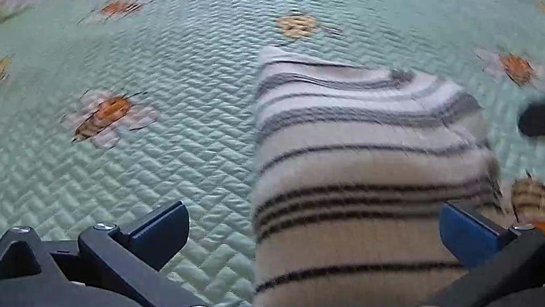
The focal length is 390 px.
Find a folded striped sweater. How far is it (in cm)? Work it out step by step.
Location: (362, 167)
Edges: (253, 177), (497, 184)
Span in the image = √((497 − 253)² + (184 − 177)²) = 244 px
Actual span ≈ 17.6 cm
Distance from the camera = focal length × actual span ÷ span in the image = 390 × 17.6 ÷ 244 = 28.1 cm
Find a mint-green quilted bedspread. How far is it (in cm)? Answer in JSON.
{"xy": [185, 42], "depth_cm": 57.8}
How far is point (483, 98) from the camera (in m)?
0.457
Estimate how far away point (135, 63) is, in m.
0.527
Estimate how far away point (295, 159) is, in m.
0.271
